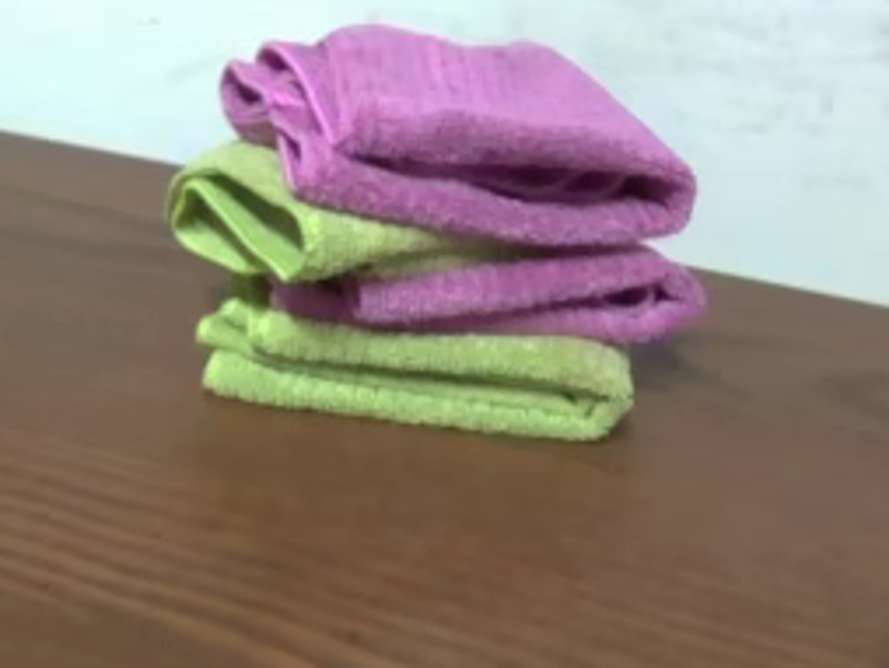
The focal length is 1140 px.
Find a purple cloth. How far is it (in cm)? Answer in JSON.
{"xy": [467, 141], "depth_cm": 37.0}
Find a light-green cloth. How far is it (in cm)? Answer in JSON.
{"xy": [512, 386], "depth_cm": 42.7}
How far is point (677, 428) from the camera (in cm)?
45.3
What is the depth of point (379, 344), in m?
0.412
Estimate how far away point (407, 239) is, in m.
0.378
